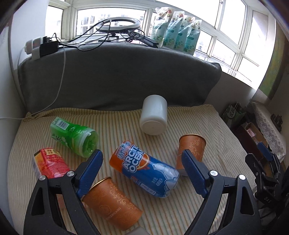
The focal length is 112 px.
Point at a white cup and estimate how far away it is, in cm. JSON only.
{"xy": [153, 117], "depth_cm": 25.7}
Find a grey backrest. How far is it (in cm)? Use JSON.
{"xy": [117, 76], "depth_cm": 30.7}
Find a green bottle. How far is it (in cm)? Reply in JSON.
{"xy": [74, 136], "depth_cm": 18.9}
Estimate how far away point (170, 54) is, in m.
0.31
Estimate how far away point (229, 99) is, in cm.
57.4
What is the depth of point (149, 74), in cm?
33.4
